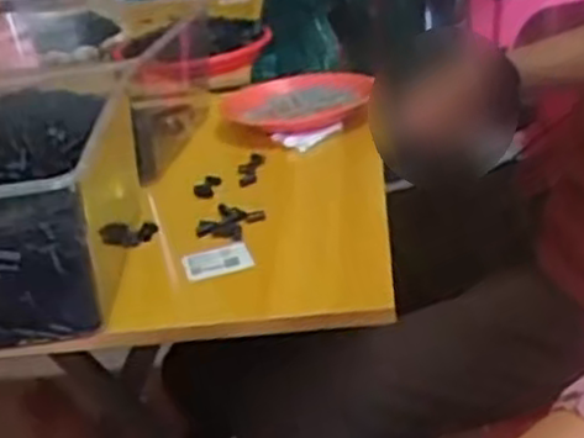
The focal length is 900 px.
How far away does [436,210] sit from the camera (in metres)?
1.033

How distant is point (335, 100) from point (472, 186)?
214 mm

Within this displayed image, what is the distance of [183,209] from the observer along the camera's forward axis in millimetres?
957

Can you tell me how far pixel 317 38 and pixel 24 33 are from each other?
3.079ft

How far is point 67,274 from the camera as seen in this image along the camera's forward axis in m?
0.682

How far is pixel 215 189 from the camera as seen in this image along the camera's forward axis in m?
0.953

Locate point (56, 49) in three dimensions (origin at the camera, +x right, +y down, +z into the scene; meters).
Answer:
(-0.354, -0.255, 1.371)

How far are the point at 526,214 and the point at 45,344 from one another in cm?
54.4

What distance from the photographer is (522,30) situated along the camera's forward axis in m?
2.295

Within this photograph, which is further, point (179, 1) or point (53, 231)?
point (179, 1)

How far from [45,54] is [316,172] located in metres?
0.553

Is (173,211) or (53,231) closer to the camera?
(53,231)

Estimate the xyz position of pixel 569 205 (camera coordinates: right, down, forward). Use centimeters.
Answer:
(28.0, -1.4, 89.1)

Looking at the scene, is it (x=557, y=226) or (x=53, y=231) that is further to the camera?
(x=557, y=226)

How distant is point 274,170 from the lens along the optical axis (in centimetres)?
99.7

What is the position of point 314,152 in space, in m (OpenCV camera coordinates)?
(0.026, -0.077, 1.030)

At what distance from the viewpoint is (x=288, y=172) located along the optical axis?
1.009m

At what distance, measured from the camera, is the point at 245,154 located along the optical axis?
3.267ft

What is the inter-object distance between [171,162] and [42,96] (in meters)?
0.205

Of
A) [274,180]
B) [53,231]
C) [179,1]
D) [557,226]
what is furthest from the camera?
[179,1]

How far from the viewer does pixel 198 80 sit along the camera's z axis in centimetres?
129.4

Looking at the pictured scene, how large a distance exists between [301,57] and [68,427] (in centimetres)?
118.4

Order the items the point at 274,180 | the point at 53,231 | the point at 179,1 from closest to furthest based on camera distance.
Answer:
the point at 53,231, the point at 274,180, the point at 179,1
